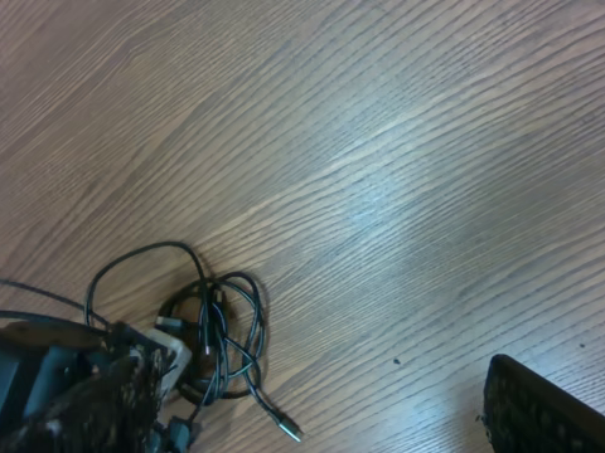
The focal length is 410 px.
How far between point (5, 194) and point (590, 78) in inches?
24.62

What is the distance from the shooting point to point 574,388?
346mm

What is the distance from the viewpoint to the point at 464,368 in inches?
14.64

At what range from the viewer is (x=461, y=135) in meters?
0.353

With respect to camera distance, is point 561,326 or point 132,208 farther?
point 132,208

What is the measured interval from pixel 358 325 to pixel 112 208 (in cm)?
29.7

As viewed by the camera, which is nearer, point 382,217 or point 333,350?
point 382,217

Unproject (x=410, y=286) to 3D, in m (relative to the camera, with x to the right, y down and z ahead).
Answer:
(0.102, 0.056, 0.379)

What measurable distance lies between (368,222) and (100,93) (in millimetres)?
323

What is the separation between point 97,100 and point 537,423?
50.0cm

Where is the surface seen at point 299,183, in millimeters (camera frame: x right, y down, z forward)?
(-2, -42, 400)

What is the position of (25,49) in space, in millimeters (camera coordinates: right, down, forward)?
(-312, -200, 478)

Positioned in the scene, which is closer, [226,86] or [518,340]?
[518,340]

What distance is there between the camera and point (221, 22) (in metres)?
0.407

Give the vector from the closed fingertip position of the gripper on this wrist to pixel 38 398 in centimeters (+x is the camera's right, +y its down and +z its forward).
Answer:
(-16.2, 6.8, 15.6)

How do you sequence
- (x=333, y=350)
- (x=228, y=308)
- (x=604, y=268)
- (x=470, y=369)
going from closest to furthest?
(x=604, y=268) < (x=470, y=369) < (x=333, y=350) < (x=228, y=308)

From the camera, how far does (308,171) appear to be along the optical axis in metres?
0.396

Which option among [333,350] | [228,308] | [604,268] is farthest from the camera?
[228,308]

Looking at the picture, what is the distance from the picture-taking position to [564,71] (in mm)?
325

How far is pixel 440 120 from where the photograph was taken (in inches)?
14.04

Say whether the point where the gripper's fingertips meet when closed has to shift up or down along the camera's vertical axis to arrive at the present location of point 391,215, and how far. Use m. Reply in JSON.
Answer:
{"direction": "up", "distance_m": 0.044}

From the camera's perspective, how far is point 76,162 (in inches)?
18.62

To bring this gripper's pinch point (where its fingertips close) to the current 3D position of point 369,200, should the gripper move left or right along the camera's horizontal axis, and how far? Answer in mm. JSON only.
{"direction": "right", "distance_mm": 58}

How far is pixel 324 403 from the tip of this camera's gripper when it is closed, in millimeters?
353

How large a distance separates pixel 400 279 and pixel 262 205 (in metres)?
0.153

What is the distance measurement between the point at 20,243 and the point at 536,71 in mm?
582

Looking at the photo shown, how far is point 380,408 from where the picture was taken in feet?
1.310
